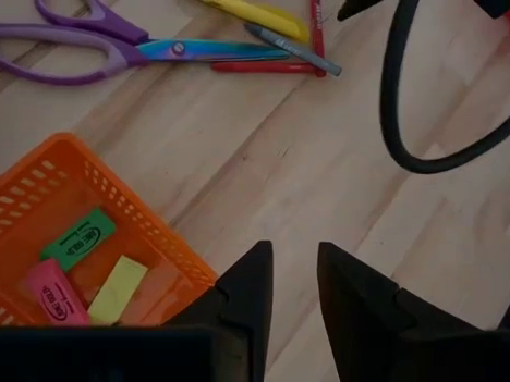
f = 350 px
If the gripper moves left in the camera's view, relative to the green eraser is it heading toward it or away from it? Toward it
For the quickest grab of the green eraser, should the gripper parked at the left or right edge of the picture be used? Left
